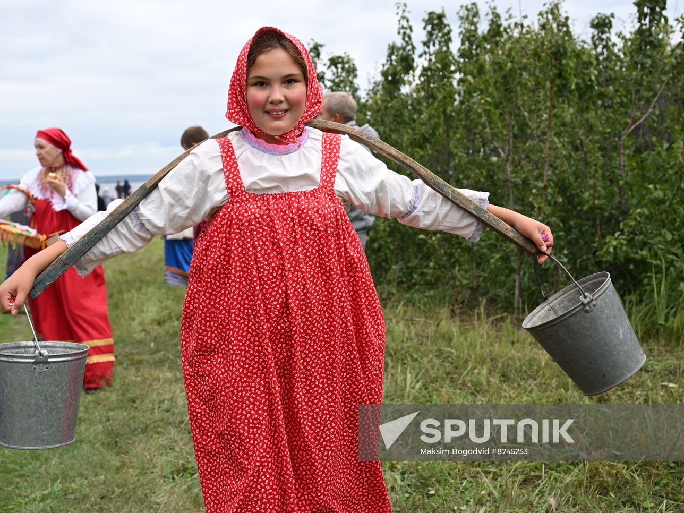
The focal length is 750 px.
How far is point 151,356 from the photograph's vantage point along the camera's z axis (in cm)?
622

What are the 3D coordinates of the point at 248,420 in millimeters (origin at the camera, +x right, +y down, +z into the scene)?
(-297, 520, 2377)

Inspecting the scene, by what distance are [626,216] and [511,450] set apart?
2.48 metres

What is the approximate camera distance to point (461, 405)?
4158 mm

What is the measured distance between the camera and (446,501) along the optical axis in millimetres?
3280

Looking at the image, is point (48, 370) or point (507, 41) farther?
point (507, 41)

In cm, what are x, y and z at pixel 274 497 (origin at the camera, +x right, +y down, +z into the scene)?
(-21, 77, 239)

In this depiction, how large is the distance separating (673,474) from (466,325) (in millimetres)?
2457

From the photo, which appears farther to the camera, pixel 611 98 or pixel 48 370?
pixel 611 98

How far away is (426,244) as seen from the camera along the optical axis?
261 inches

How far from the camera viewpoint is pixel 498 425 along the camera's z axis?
12.7ft

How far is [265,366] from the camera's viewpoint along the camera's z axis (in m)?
2.41

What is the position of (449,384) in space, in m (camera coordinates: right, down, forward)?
(0.65, 0.77, 4.54)

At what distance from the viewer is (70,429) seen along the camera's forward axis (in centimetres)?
253

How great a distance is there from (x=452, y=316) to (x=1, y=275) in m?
10.4

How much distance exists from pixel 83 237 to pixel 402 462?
6.57 feet

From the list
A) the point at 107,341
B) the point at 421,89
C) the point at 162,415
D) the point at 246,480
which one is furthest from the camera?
the point at 421,89

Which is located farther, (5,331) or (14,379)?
(5,331)

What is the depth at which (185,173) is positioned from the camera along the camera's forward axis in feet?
8.05

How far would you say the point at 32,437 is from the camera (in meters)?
2.44

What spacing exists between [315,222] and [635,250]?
11.1 ft

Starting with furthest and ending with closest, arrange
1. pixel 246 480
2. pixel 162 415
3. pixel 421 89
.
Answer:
pixel 421 89 → pixel 162 415 → pixel 246 480

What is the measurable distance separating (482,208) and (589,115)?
338 centimetres
